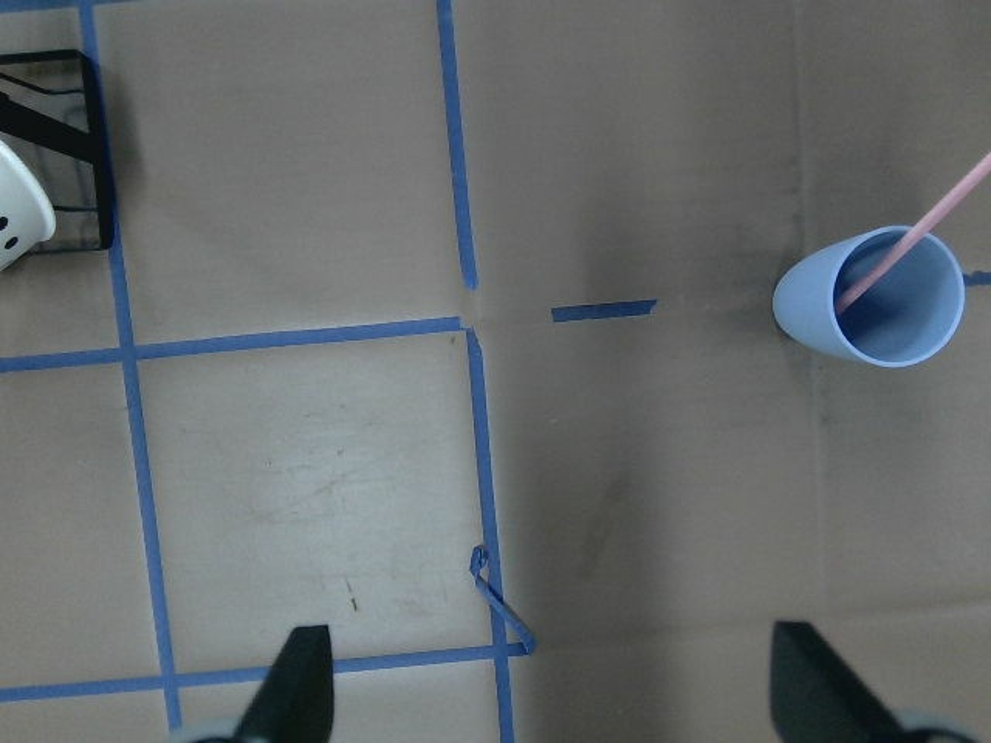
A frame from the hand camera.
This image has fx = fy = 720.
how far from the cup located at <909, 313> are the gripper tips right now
That's about 37.5 cm.

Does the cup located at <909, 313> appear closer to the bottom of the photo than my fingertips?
No.

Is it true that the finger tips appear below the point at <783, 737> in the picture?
No.

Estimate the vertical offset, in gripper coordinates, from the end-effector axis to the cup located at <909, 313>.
The gripper should go 6.5 cm up.

